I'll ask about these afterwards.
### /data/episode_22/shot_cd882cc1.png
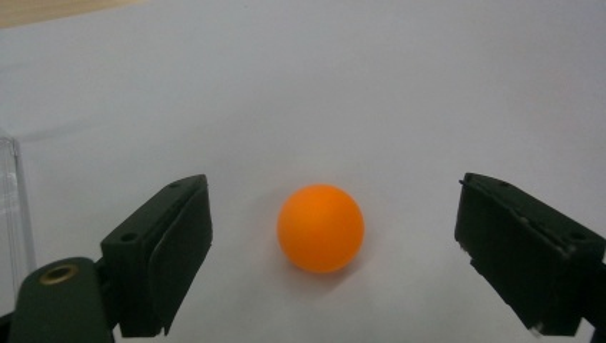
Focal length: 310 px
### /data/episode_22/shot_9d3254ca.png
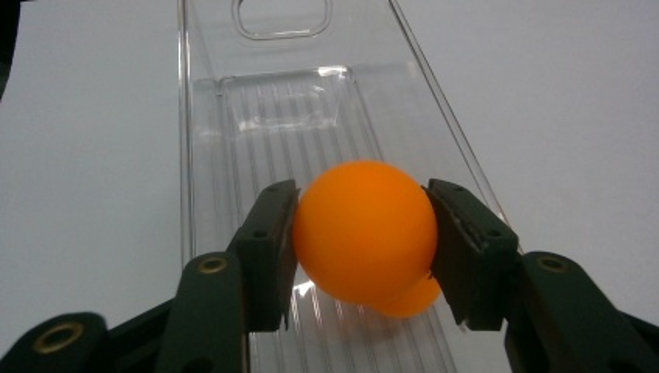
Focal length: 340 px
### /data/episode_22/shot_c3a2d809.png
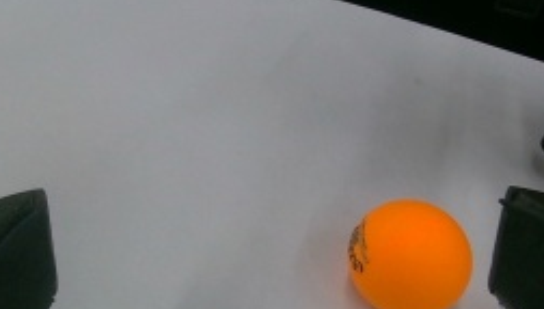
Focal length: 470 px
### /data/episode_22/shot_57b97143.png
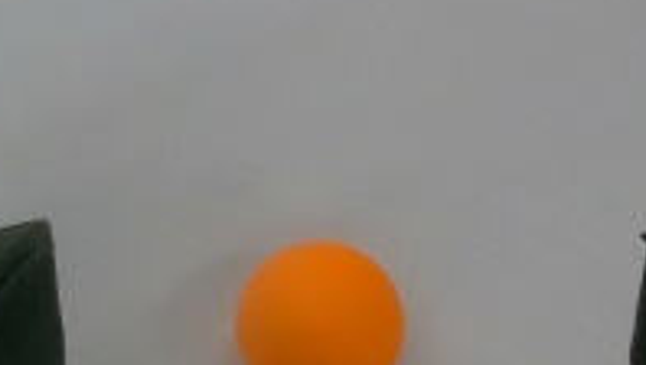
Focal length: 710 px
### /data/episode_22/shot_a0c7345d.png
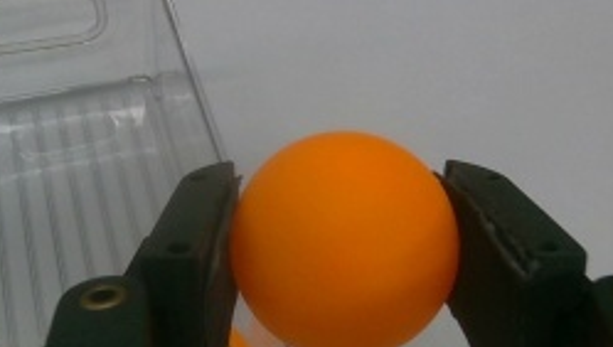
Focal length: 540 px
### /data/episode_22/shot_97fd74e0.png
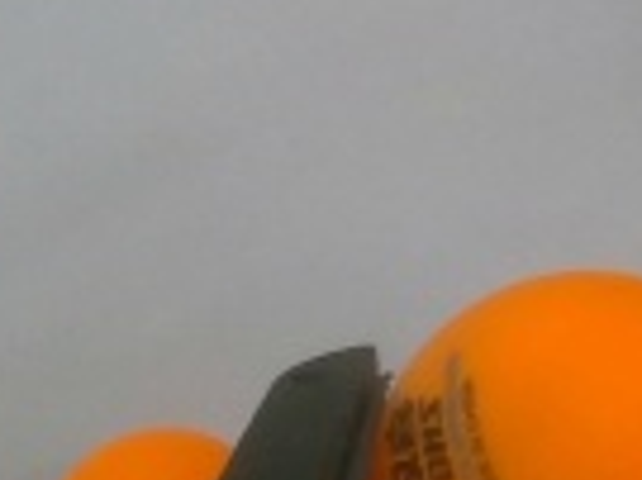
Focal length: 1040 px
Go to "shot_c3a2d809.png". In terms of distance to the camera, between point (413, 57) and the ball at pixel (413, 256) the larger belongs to point (413, 57).
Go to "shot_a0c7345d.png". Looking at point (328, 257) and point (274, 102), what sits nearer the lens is point (328, 257).
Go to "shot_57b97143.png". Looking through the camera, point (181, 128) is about 22 centimetres away.
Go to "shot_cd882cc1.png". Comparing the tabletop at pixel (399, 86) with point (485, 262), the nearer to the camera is point (485, 262).
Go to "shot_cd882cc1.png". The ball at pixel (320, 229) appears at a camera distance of 13 centimetres.
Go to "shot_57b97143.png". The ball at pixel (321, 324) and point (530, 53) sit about 16 centimetres from each other.
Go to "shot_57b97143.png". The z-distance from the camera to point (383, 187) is 22 centimetres.
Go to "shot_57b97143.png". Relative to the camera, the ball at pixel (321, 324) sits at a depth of 15 centimetres.
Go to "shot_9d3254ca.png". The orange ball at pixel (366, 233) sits 8 centimetres from the camera.
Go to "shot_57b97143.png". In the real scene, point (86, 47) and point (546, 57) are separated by 17 centimetres, point to point.
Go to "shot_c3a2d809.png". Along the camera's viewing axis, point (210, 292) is 16 centimetres out.
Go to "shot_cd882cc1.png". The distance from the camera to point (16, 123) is 18 centimetres.
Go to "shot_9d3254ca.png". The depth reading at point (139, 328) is 6 centimetres.
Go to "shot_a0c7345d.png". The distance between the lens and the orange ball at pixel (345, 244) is 7 centimetres.
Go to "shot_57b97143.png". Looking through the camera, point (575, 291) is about 21 centimetres away.
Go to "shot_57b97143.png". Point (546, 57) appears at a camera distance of 27 centimetres.
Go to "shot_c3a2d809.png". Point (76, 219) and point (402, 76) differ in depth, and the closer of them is point (76, 219).
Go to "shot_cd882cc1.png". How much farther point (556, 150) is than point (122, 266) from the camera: 15 centimetres.
